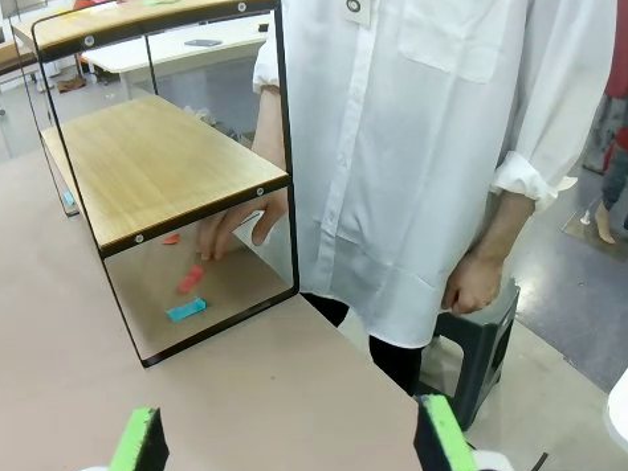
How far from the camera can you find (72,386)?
17.80 inches

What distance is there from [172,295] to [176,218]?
0.598 ft

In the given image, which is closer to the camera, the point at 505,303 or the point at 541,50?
the point at 541,50

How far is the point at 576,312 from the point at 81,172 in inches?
70.24

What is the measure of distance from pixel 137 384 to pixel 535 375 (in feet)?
4.54

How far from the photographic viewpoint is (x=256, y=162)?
0.51 metres

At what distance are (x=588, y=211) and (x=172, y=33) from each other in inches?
90.84

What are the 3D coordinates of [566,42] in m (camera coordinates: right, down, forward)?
(0.252, -0.194, 0.404)

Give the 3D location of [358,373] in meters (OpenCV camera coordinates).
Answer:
(0.047, 0.140, 0.472)

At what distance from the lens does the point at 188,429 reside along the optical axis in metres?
0.41

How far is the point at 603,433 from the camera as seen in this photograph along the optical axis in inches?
47.68

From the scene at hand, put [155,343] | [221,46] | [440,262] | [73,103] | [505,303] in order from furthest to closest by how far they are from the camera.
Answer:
[73,103] → [221,46] → [505,303] → [440,262] → [155,343]

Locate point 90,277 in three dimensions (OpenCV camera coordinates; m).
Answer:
(-0.308, 0.054, 0.610)

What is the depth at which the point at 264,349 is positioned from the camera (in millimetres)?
500

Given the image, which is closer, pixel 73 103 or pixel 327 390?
pixel 327 390

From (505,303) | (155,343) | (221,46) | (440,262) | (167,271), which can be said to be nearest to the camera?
(155,343)

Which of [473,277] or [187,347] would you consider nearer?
[187,347]

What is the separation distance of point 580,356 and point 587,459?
43.1 cm

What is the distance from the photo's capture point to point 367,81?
52.5 centimetres

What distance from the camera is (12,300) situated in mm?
566

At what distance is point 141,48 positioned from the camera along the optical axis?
1.93 m

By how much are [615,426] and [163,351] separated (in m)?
0.49

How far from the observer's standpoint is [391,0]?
46.9cm
